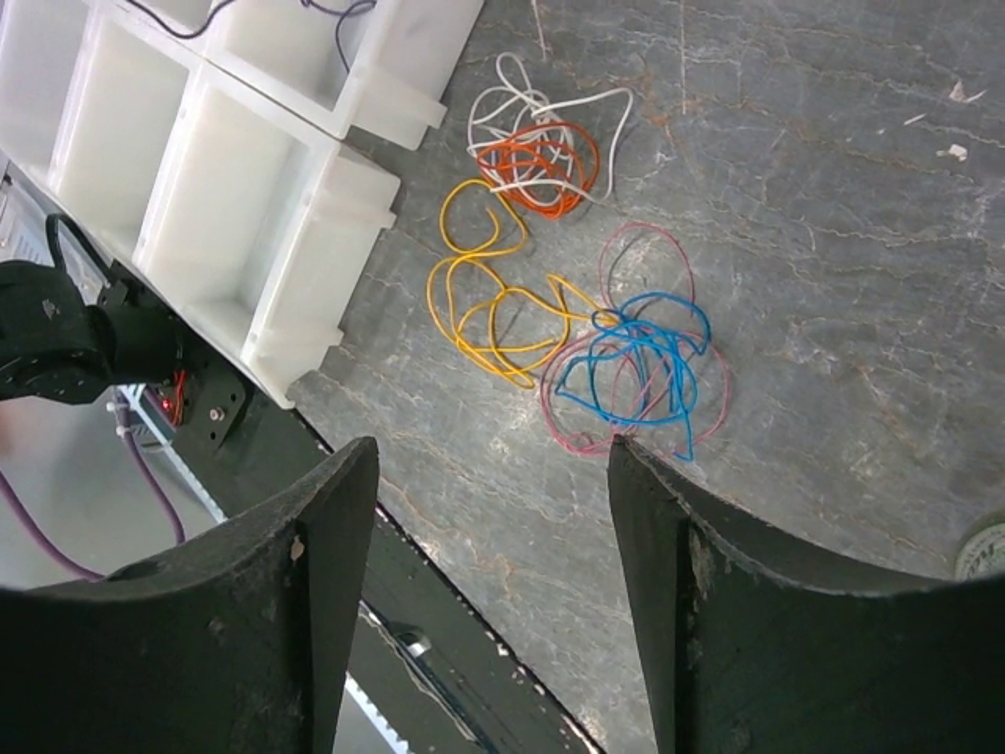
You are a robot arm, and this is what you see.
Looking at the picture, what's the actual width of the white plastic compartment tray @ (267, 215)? Probably around 139mm.
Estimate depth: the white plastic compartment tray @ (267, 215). The white plastic compartment tray @ (267, 215) sits about 449mm away.
